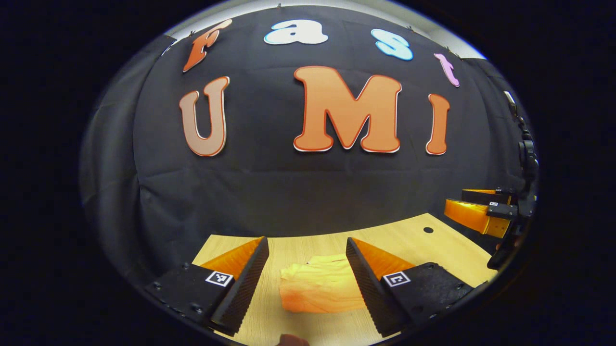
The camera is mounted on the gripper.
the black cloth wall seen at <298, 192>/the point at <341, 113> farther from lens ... the black cloth wall seen at <298, 192>
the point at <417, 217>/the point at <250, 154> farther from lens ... the point at <417, 217>
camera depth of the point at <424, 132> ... 456 mm
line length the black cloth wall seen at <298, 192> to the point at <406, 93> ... 599 mm
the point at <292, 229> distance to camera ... 586 mm
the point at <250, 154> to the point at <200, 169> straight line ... 229 mm
